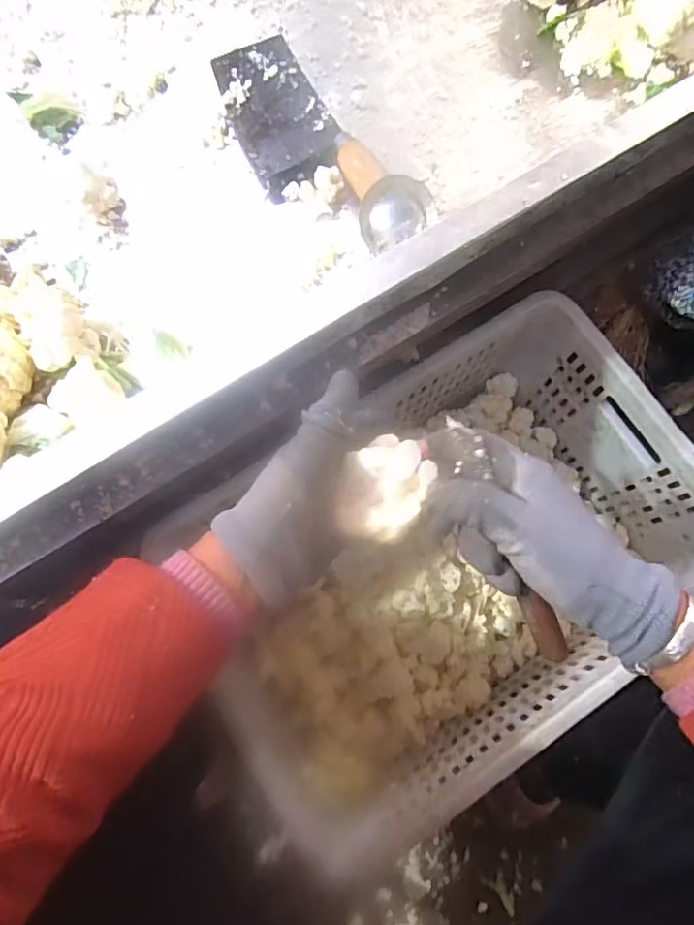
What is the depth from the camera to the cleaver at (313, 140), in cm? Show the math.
Opposite edges: (218, 56), (396, 245)
True span across the line of sight ≈ 23.1 cm
Apparent span = √((396 − 218)² + (245 − 56)²) = 260 px
Focal length ≈ 550 px
Distance = focal length × true span / apparent span = 550 × 23.1 / 260 = 48.9 cm
